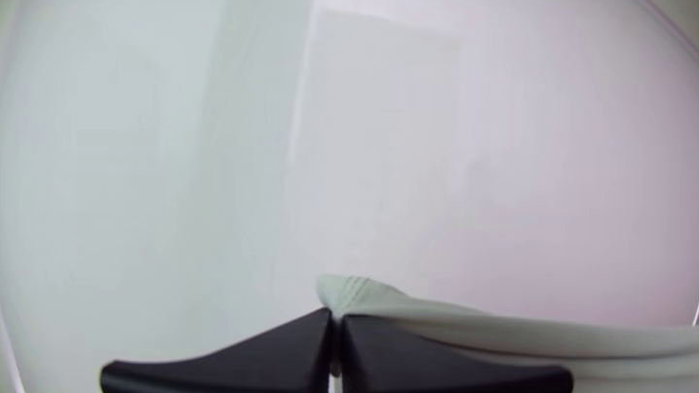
- Work out how far the point at (341, 47) is from the camera's viewpoint.
- 40.5 cm
- Tell me which of the point at (594, 237) and the point at (296, 339) is more distant from the lens.
- the point at (594, 237)
- Range to the point at (604, 175)?
- 42.1 cm
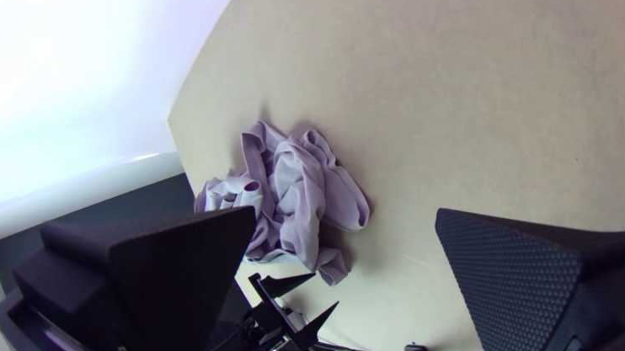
- Work out how far the point at (479, 120) is from the camera's viewpoint.
- 25.3 cm
- Tell me which of the point at (374, 343) and the point at (509, 81) is more distant from the lens.
- the point at (374, 343)
- Range to the point at (331, 299)?
- 54.5 cm
